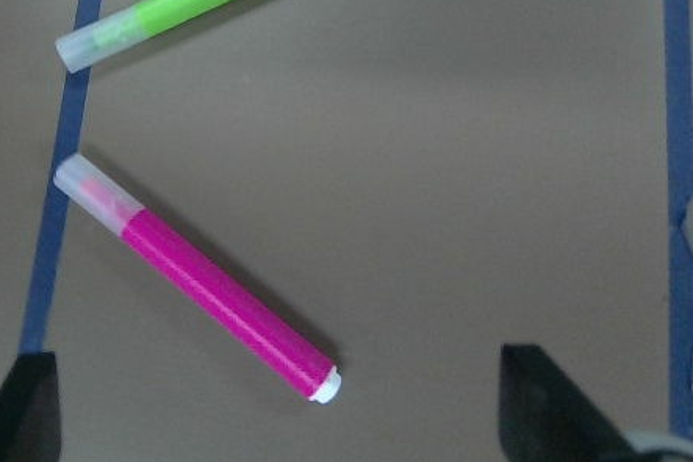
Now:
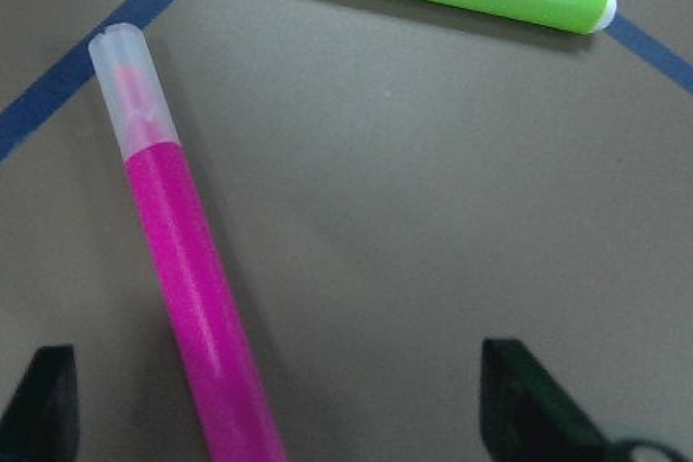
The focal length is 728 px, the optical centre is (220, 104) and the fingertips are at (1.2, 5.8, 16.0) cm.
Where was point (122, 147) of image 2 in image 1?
[114, 230]
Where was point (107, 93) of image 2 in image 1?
[83, 205]
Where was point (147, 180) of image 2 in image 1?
[139, 244]
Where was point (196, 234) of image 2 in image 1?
[188, 260]
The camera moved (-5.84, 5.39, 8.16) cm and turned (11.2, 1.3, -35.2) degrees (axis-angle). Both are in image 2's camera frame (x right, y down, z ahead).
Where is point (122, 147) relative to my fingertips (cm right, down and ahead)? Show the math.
Same point in image 1: (114, 230)
Lens distortion: small
Corrected for the turn = (114, 230) rotated by (-11.2, -1.3, 35.2) degrees = (-7, 280)
Shift in y = 280 - 147 = 133 px
Pixels from centre = 280 - 104 = 176 px
Depth = (focal length * move down - pixels from centre * move ahead) / shift = (728 * 5.39 - 176 * 8.16) / 133 = (3923.92 - 1436.16) / 133 = 2487.76 / 133 = 18.7 cm
Right of the camera = (x - centre x) * depth / focal length = (122 - 220) * 18.7 / 728 = -2.5 cm
Down from the camera = (y - centre y) * depth / focal length = (147 - 104) * 18.7 / 728 = 1.1 cm
Offset = (right, down, depth) - fingertips = (-2.5, 1.1, 18.7) - (1.2, 5.8, 16.0) = (-3.7, -4.7, 2.7) cm
Between the fingers? no
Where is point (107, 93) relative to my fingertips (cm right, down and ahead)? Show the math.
Same point in image 1: (83, 205)
Lens distortion: small
Corrected for the turn = (83, 205) rotated by (-11.2, -1.3, 35.2) degrees = (-16, 239)
Shift in y = 239 - 93 = 146 px
Pixels from centre = 239 - 104 = 135 px
Depth = (focal length * move down - pixels from centre * move ahead) / shift = (728 * 5.39 - 135 * 8.16) / 146 = (3923.92 - 1101.6) / 146 = 2822.32 / 146 = 19.3 cm
Right of the camera = (x - centre x) * depth / focal length = (107 - 220) * 19.3 / 728 = -3.0 cm
Down from the camera = (y - centre y) * depth / focal length = (93 - 104) * 19.3 / 728 = -0.3 cm
Offset = (right, down, depth) - fingertips = (-3.0, -0.3, 19.3) - (1.2, 5.8, 16.0) = (-4.2, -6.1, 3.3) cm
Between the fingers? no
